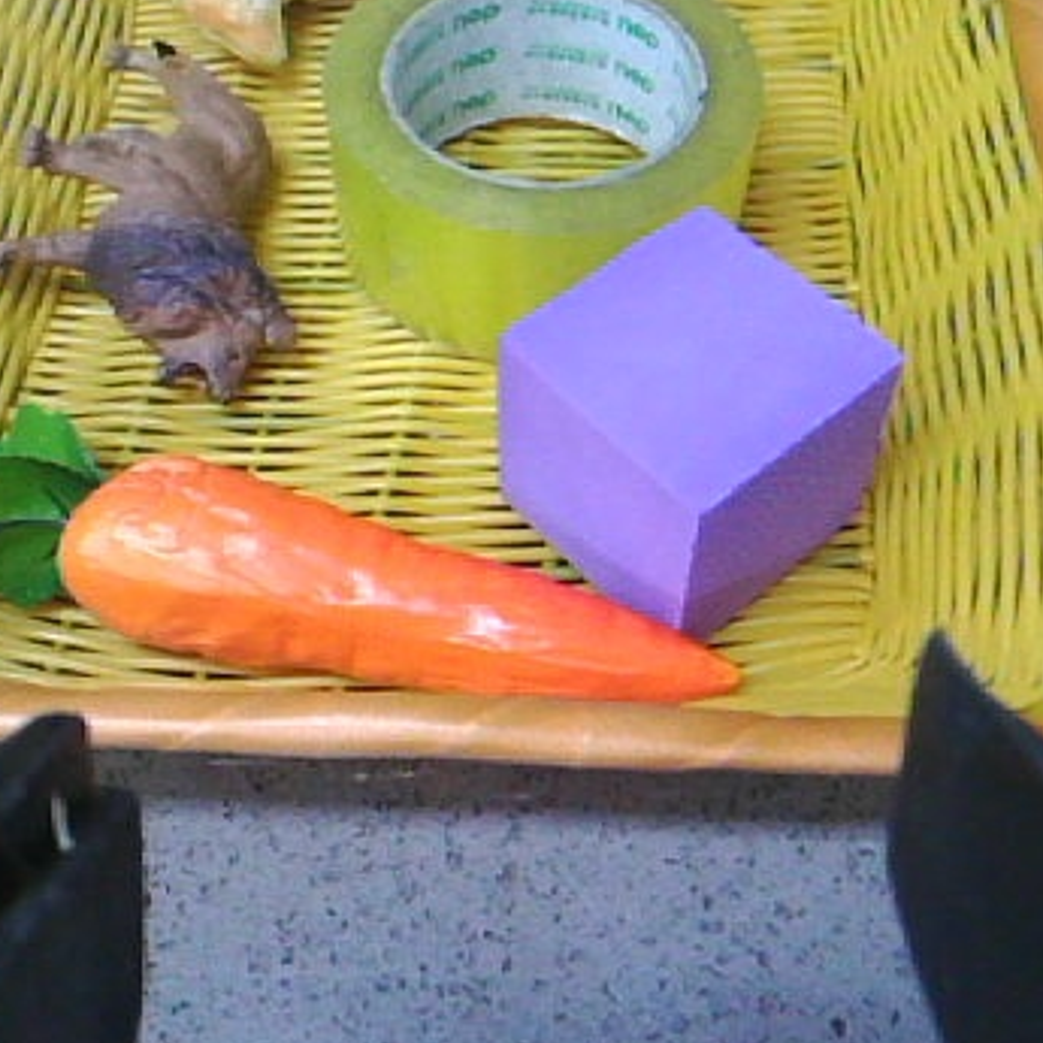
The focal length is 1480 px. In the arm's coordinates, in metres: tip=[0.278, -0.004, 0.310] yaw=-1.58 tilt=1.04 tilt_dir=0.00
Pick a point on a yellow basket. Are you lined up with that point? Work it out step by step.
Yellow basket: at (926, 176)
Spot straight below the gripper: below the image
Gap right in the image: about 0.109 m
Gap up in the image: about 0.237 m
Image right, in the arm's axes = (cos(yaw), sin(yaw)) = (cos(-1.58), sin(-1.58)) = (-0.009, -1.000)
Image up, in the arm's axes = (-sin(yaw), cos(yaw)) = (1.000, -0.009)
Move = gap right * image right + gap up * image up = 0.109 * (-0.009, -1.000) + 0.237 * (1.000, -0.009) = (0.236, -0.111) m
Target = tip + move = (0.278, -0.004) + (0.236, -0.111) = (0.514, -0.115) m
Distance to move = sqrt(0.236^2 + (-0.111)^2) = 0.261 m
Lined up (within 0.02 m)? 0.261 >= 0.02, so no
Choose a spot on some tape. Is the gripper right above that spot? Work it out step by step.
Tape: at (509, 28)
Spot straight below the gripper: below the image
Gap right in the image: about 0.002 m
Gap up in the image: about 0.288 m
Image right, in the arm's axes = (cos(yaw), sin(yaw)) = (cos(-1.58), sin(-1.58)) = (-0.009, -1.000)
Image up, in the arm's axes = (-sin(yaw), cos(yaw)) = (1.000, -0.009)
Move = gap right * image right + gap up * image up = 0.002 * (-0.009, -1.000) + 0.288 * (1.000, -0.009) = (0.288, -0.005) m
Target = tip + move = (0.278, -0.004) + (0.288, -0.005) = (0.566, -0.009) m
Distance to move = sqrt(0.288^2 + (-0.005)^2) = 0.288 m
Lined up (within 0.02 m)? 0.288 >= 0.02, so no
